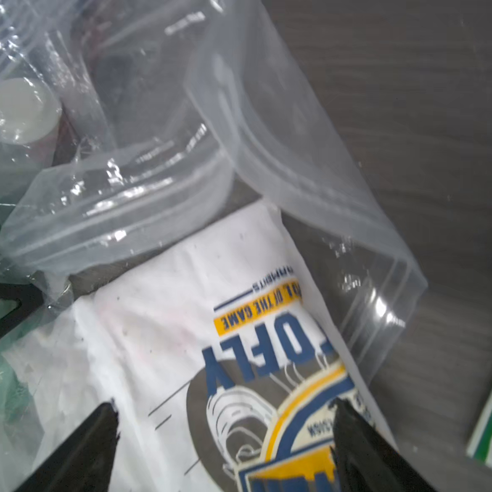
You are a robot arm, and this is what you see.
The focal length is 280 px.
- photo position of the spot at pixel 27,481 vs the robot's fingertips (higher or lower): Lower
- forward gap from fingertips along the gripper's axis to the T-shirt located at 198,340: 0.078 meters
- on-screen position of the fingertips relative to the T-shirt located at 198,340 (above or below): Below
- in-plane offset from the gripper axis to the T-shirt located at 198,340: Left 0.026 meters, then down 0.042 meters
